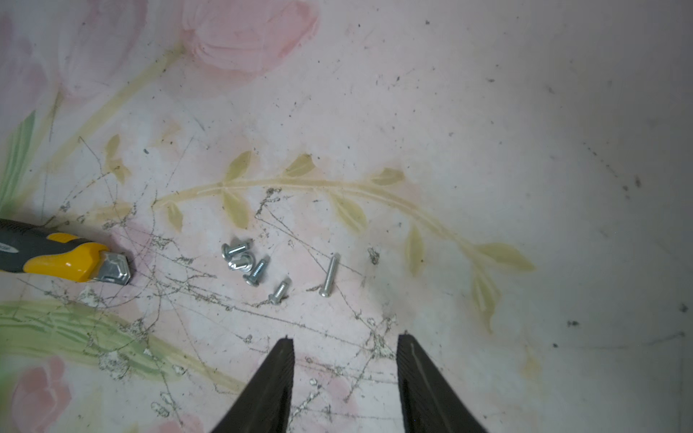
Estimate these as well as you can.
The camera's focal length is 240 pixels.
Prompt: Measure the sideways offset of the screw near <326, 291> from the jaws. Give it in m.
Response: 0.011 metres left

Prompt: In gripper-forward terms, how far away is the screw near <326, 291> from the tips, in m?
Response: 0.051 metres

